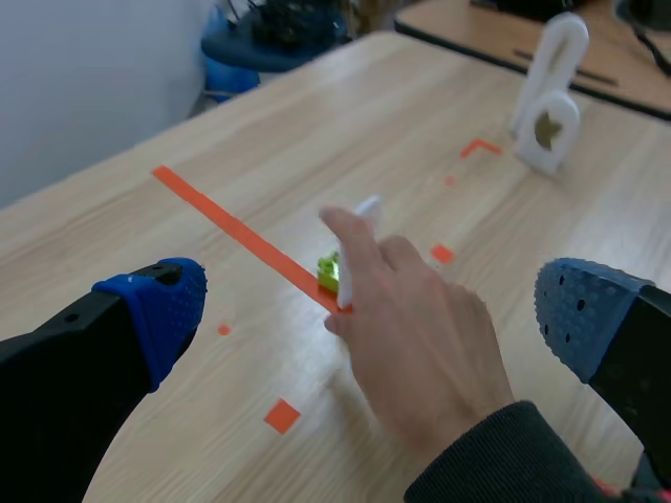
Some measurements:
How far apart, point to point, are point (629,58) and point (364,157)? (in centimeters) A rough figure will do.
Approx. 57 cm

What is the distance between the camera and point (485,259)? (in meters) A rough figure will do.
Approx. 0.40 m

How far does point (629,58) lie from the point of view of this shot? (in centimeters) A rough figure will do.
Approx. 72 cm

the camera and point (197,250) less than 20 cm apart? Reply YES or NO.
NO

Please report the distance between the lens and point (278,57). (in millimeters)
Approx. 1408 mm

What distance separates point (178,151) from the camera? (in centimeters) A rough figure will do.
Approx. 51 cm

